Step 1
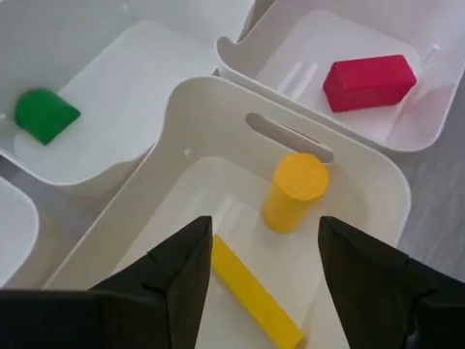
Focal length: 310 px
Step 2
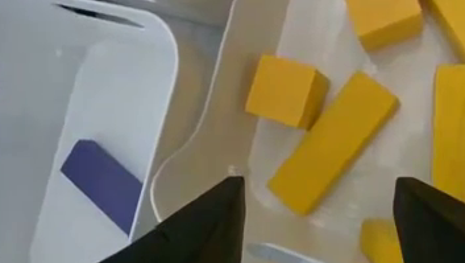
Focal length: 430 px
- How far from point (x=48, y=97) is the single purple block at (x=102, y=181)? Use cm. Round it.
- 7cm
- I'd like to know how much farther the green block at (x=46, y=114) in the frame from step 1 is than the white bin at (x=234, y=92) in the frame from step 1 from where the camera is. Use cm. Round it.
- 6cm
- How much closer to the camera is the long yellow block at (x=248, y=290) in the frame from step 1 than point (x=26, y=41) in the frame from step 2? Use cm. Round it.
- 8cm
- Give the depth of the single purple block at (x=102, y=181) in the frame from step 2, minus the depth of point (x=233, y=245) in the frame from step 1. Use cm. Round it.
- 5cm
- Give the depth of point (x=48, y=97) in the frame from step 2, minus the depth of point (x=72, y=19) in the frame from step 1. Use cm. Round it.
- 4cm
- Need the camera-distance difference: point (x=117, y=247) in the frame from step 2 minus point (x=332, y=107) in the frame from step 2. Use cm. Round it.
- 7cm
